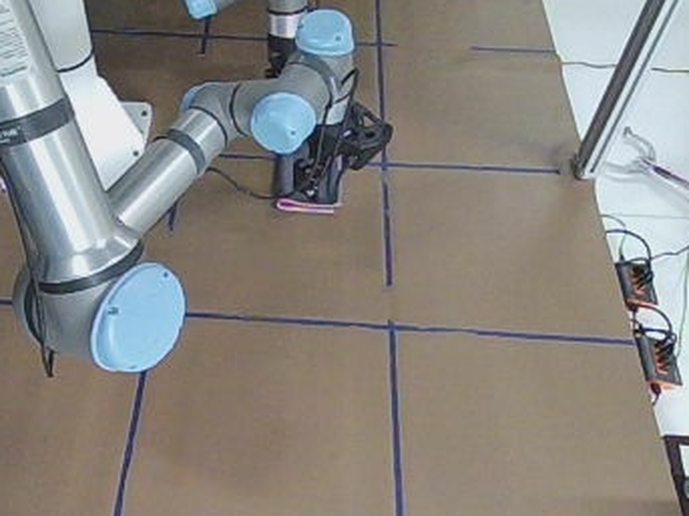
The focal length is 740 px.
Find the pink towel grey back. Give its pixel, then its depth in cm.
(316, 207), 139.4 cm
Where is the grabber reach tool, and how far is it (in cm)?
(641, 153), 162.7 cm
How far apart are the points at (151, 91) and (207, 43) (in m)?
0.215
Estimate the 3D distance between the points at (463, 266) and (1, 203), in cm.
86.0
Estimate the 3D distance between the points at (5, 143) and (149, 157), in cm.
31.9
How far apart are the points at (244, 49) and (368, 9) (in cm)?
33.8
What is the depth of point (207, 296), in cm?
127.2
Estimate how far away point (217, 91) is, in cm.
103.5
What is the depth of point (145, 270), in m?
0.745
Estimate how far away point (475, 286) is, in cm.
128.8
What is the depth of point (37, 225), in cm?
72.0
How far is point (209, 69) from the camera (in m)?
1.637
